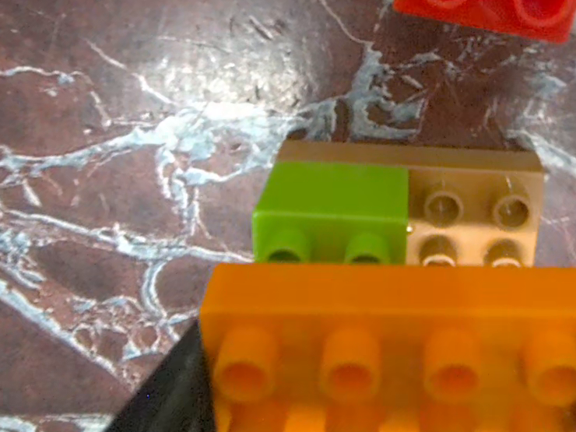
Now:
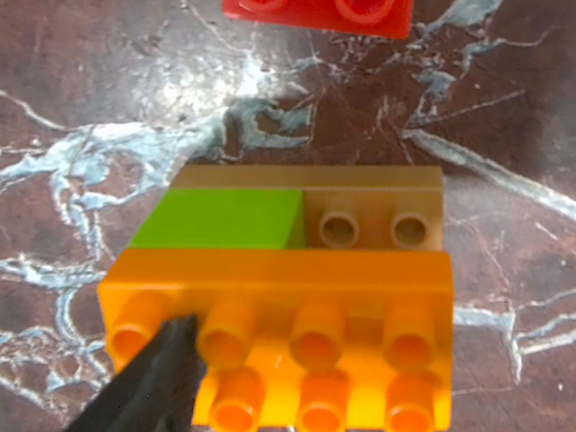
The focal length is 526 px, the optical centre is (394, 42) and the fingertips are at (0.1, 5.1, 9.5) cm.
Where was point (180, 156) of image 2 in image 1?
[288, 140]
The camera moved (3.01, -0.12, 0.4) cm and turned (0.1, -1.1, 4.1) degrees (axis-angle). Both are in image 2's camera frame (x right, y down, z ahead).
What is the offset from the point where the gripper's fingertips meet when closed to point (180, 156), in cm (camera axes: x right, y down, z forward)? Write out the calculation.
Same point in image 1: (288, 140)
Lens distortion: small
Corrected for the turn = (288, 140) rotated by (-0.1, 1.1, -4.1) degrees = (306, 148)
Disparity in x = 306 - 180 = 126 px
Pixels from centre = 306 - 394 = -88 px
Depth = (focal length · move right - pixels from centre · move ahead) / disparity = (526 · 3.01 - (-88) · 0.4) / 126 = (1583.26 - (-35.2)) / 126 = 1618.46 / 126 = 12.8 cm
Right of the camera ≈ -5.3 cm
Down from the camera ≈ 2.6 cm
Offset = (right, down, depth) - fingertips = (-5.3, 2.6, 12.8) - (0.1, 5.1, 9.5) = (-5.4, -2.5, 3.3) cm
Between the fingers? no
